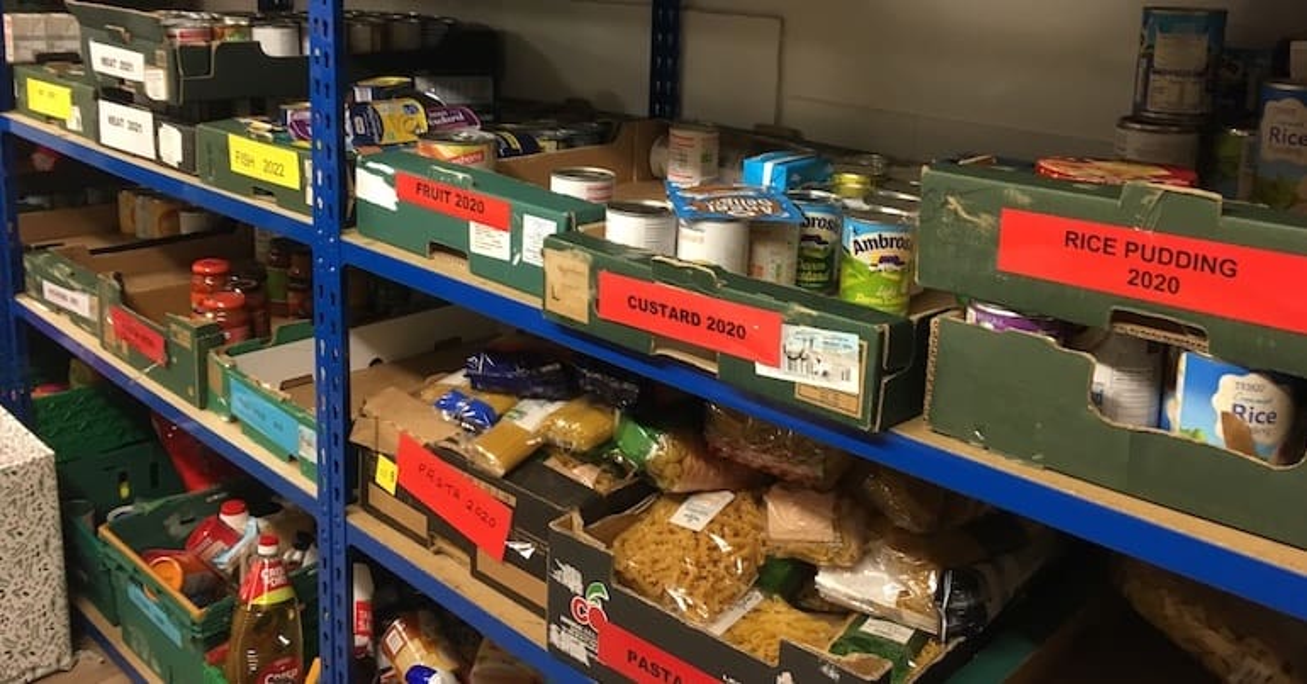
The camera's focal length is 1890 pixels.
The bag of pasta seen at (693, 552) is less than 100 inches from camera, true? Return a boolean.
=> True
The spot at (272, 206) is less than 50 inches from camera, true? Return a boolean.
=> False
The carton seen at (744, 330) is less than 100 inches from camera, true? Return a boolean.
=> True
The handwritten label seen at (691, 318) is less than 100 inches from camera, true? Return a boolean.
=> True
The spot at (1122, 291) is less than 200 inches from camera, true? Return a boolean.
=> True
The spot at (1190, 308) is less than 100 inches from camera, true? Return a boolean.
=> True
